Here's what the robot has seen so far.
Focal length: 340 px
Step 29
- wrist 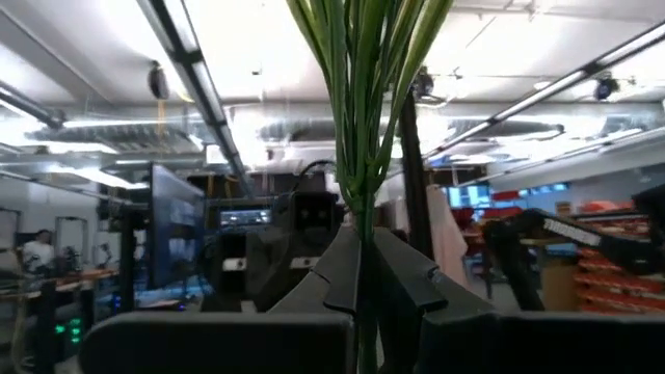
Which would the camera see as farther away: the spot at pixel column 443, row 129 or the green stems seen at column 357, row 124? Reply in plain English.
Probably the spot at pixel column 443, row 129.
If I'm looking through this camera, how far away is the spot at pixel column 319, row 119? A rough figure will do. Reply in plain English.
Its depth is about 429 centimeters.
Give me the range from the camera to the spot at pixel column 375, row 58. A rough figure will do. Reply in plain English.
It's 10 centimeters away.
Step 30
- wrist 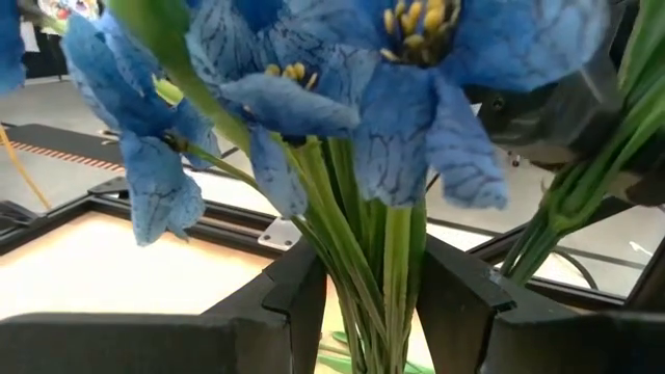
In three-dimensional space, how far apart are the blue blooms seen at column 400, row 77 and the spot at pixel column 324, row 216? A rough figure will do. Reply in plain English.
Close to 4 centimeters.
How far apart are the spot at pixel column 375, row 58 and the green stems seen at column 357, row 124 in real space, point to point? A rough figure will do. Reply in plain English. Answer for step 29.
~2 centimeters
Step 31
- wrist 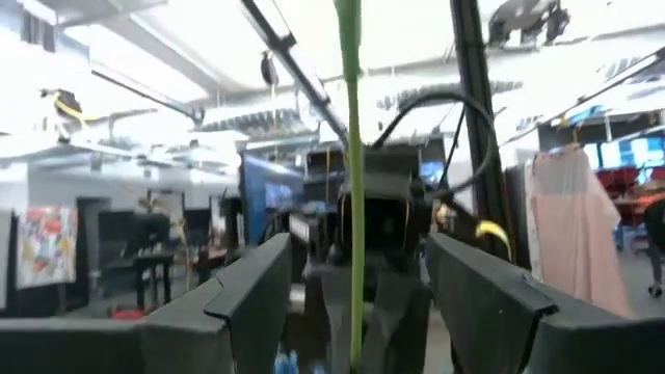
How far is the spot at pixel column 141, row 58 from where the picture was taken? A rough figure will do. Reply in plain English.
Around 345 centimeters.
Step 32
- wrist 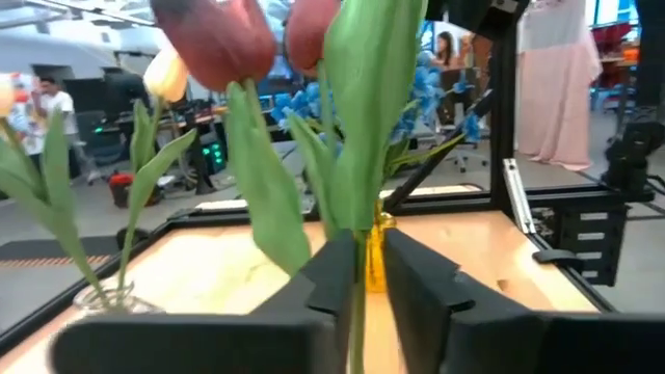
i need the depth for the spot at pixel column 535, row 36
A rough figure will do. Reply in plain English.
That's 354 centimeters.
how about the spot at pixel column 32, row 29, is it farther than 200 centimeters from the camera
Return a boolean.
true
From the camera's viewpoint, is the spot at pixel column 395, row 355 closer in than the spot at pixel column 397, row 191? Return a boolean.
true
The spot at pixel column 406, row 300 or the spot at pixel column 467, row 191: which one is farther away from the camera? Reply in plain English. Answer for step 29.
The spot at pixel column 467, row 191 sits farther back.
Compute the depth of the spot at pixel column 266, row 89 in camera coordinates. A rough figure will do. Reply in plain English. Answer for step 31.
Roughly 442 centimeters.
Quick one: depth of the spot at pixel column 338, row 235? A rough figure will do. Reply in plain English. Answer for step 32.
I'd say 10 centimeters.
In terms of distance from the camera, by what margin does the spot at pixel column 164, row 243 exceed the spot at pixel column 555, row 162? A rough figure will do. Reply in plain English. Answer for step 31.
Estimated 82 centimeters.
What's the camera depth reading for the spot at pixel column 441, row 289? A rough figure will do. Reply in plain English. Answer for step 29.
Looks like 7 centimeters.
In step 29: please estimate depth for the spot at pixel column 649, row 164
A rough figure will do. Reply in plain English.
Depth: 508 centimeters.
